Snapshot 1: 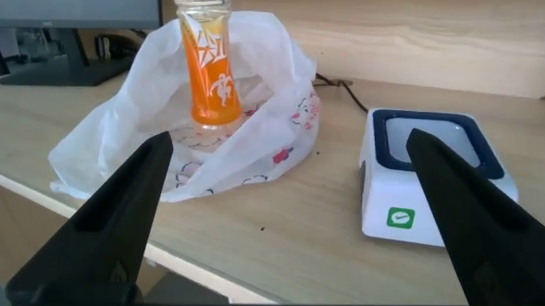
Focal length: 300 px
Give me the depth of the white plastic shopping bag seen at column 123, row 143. 33.8 centimeters.
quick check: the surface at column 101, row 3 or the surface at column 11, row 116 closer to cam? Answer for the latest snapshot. The surface at column 11, row 116.
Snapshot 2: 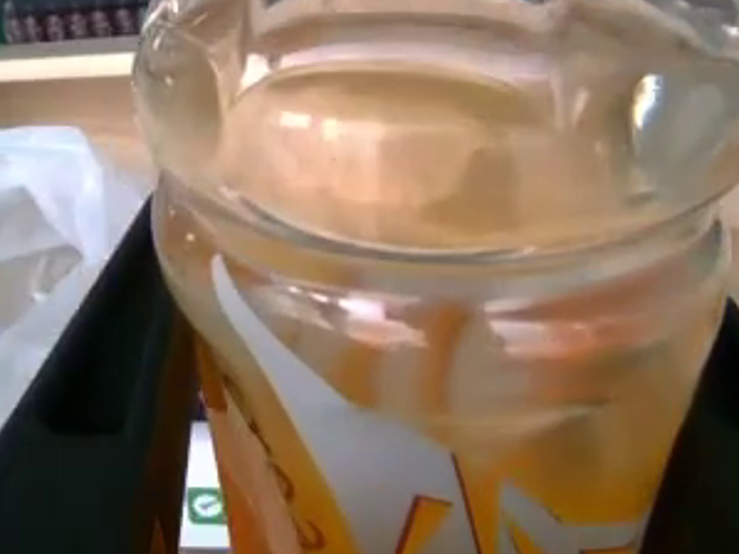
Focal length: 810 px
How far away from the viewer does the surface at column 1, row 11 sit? 239.1 centimeters.
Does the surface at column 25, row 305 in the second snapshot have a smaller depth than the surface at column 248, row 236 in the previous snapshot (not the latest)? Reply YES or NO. NO.
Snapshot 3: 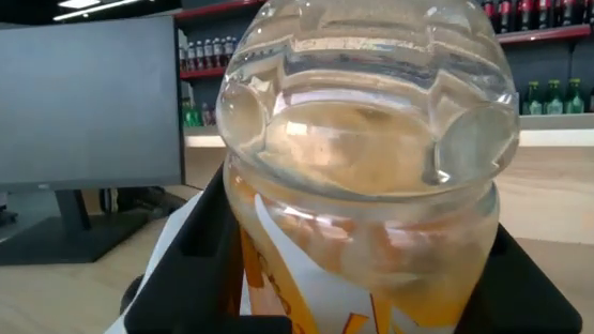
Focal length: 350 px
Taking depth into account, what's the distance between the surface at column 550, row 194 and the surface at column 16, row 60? 87.3 centimeters.
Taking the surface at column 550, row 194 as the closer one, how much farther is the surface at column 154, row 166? 13.2 centimeters.
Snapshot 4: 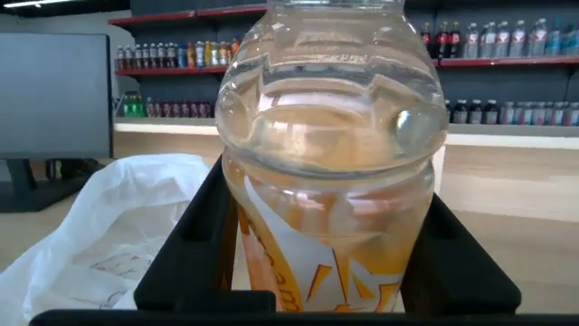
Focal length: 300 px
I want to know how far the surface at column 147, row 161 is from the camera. 55.1 centimeters.
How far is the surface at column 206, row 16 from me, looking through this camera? 205.5 centimeters.
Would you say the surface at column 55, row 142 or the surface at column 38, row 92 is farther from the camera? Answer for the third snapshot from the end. The surface at column 38, row 92.
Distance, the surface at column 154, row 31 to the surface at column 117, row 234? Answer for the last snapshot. 222.4 centimeters.
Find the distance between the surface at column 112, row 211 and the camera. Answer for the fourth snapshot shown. 52.8 centimeters.
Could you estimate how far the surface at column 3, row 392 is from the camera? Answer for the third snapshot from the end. 42.3 centimeters.
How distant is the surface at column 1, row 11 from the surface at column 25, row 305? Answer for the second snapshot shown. 214.8 centimeters.
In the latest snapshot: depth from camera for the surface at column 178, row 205 58.6 centimeters.
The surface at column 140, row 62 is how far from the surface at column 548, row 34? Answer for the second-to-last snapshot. 176.0 centimeters.
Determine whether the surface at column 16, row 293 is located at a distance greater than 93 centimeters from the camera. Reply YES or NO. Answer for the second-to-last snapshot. NO.
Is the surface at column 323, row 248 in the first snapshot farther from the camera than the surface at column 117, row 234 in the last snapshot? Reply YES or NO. NO.
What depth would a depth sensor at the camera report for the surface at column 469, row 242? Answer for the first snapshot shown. 8.2 centimeters.
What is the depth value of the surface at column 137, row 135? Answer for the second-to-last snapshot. 61.1 centimeters.
